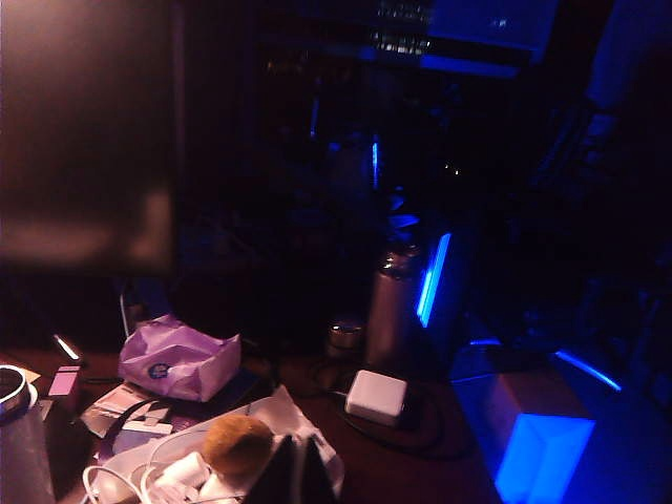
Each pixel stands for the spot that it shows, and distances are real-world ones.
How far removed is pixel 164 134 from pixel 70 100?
0.114 m

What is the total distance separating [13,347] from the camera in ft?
2.418

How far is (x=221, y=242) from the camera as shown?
103.8 centimetres

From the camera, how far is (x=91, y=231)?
0.679 meters

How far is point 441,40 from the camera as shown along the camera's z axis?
2852mm

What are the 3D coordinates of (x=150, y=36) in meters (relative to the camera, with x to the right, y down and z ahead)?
(-0.231, -0.259, 0.570)

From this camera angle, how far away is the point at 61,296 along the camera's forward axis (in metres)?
0.842

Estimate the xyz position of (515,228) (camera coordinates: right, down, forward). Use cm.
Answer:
(81.7, -12.0, 229.6)

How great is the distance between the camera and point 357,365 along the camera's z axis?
2.610 feet

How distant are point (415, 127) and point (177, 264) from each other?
2.440m

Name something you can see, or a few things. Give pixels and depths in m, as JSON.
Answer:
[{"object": "kiwi", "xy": [238, 442], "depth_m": 0.484}]

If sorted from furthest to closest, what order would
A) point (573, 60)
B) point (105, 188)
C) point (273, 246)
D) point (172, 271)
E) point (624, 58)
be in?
point (573, 60), point (624, 58), point (273, 246), point (172, 271), point (105, 188)

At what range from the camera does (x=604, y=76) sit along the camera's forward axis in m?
2.472

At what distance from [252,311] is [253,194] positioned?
317 mm

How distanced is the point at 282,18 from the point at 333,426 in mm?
2641

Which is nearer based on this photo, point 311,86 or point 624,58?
point 624,58

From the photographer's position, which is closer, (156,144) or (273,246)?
(156,144)

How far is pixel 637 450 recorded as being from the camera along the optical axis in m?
1.741
